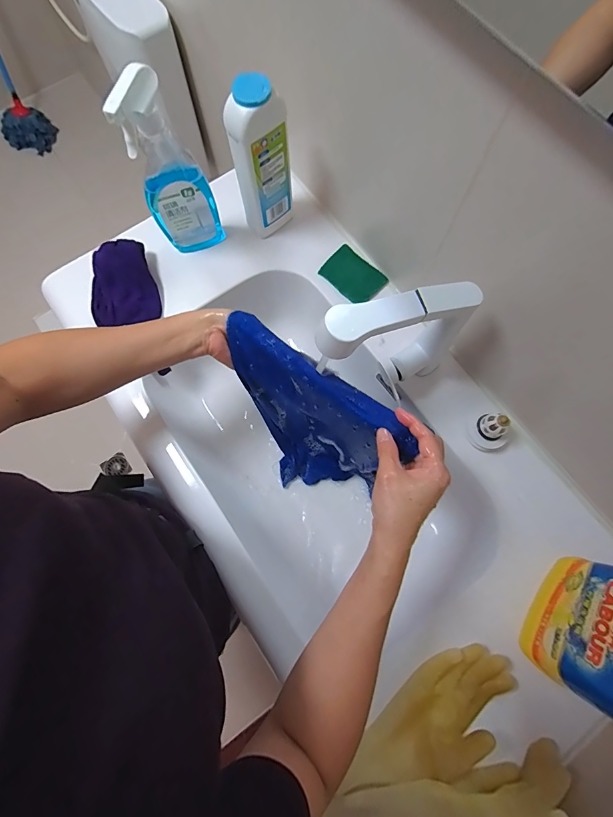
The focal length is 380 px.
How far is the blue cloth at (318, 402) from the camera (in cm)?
55.8
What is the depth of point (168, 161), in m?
0.487
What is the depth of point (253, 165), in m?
0.523
